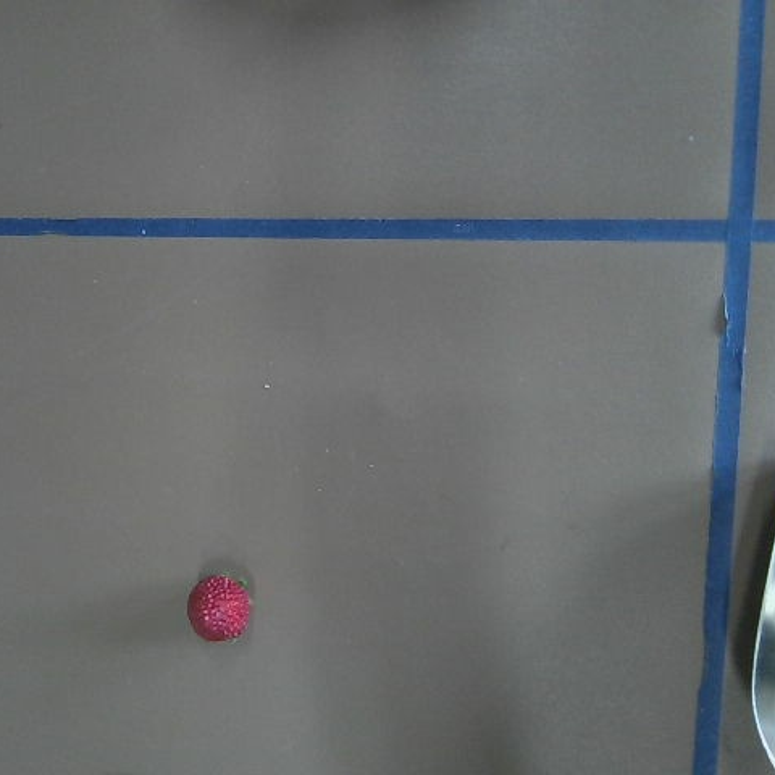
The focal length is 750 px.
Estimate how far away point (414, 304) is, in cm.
36.7
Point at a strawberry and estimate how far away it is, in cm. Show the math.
Pixel: (220, 601)
Edge pixels: (219, 575), (219, 640)
Apparent span = 640 - 575 = 65 px
Physical span ≈ 3.1 cm
Depth = focal length · physical span / apparent span = 750 · 3.1 / 65 = 35.8 cm
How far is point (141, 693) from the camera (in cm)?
39.8
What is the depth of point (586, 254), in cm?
34.8
